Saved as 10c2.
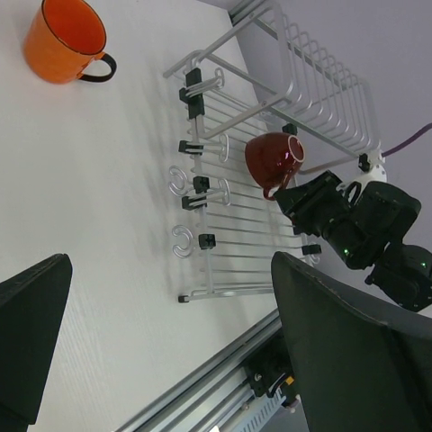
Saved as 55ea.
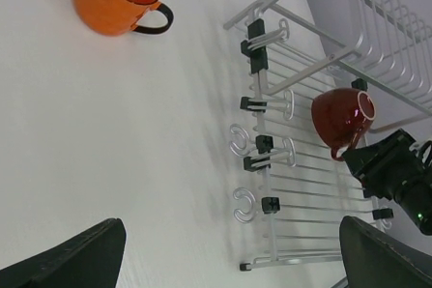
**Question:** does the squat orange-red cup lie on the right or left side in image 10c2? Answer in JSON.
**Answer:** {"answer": "left"}

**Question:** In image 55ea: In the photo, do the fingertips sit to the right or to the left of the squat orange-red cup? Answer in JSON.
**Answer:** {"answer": "right"}

